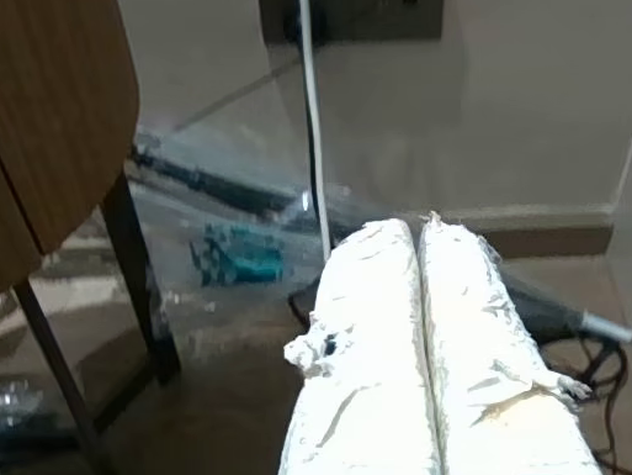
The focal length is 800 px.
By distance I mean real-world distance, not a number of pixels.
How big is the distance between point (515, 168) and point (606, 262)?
7.33 inches

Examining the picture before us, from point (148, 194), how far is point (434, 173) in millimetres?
323

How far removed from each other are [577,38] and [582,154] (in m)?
0.150

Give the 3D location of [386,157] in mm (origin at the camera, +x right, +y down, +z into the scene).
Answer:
(77, -88, 878)

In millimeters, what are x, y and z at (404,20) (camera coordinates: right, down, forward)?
(83, -204, 755)

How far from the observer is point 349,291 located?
101mm

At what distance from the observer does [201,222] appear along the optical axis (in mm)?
881

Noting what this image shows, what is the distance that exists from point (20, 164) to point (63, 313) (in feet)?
2.046

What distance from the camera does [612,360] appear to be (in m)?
0.869

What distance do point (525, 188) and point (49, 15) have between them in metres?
0.631

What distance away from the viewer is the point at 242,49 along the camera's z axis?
2.613ft

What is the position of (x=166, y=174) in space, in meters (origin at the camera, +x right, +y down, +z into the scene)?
(-0.166, -0.070, 0.892)

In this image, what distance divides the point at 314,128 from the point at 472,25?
182mm

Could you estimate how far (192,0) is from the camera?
756mm

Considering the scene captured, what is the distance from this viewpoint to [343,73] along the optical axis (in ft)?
2.629

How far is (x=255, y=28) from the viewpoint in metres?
0.777

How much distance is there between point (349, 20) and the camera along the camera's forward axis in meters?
0.757

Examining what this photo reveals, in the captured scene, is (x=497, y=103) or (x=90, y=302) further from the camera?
(x=90, y=302)

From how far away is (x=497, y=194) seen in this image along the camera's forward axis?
91.5 cm
